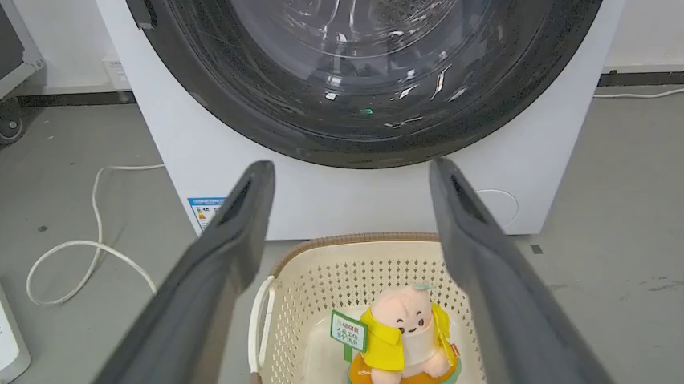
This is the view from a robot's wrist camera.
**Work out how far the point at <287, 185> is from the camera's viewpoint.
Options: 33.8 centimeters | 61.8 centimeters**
61.8 centimeters

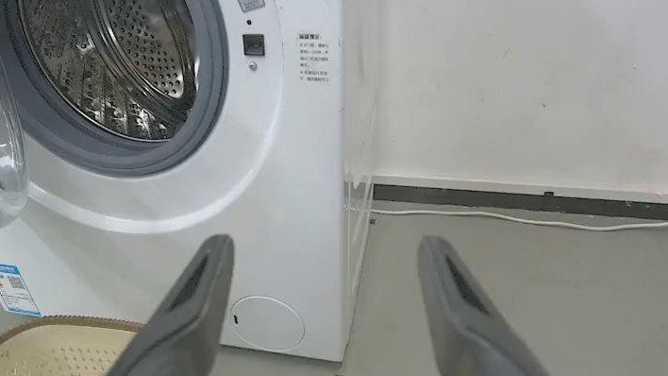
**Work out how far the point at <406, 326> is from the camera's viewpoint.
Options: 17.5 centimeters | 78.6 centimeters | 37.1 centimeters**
78.6 centimeters

